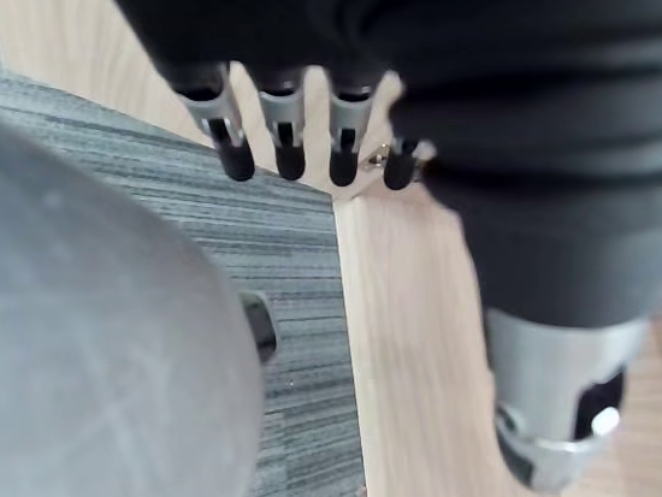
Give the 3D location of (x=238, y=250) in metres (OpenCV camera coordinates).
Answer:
(-0.126, 0.003, 0.502)

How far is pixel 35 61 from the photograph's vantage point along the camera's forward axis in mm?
357

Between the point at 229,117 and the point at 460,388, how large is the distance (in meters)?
0.565

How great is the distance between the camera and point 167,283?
6.4cm

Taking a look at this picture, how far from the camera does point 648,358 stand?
1.695 feet

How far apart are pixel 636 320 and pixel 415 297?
1.779ft

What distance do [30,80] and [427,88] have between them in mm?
552

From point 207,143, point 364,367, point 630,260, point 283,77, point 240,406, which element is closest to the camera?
point 630,260

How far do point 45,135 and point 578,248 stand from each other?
53.6 centimetres

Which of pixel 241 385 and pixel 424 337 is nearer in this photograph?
pixel 241 385

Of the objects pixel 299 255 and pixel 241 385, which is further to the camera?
pixel 299 255

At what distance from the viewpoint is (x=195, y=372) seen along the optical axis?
0.062m

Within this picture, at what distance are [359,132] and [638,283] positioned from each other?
11.1cm

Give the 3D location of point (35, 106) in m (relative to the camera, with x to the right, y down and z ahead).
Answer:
(-0.336, -0.161, 0.428)

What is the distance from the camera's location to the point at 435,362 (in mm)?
557

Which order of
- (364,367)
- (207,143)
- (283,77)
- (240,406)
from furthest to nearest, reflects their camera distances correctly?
(364,367)
(207,143)
(283,77)
(240,406)

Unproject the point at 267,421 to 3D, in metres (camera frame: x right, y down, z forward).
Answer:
(-0.079, 0.218, 0.459)

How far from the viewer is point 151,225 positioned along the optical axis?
69mm

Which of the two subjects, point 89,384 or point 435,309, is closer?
point 89,384

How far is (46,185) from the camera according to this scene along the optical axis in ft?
0.181

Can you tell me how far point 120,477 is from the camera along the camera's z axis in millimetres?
49

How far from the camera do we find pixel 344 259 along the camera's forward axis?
22.72 inches

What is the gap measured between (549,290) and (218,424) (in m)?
0.057
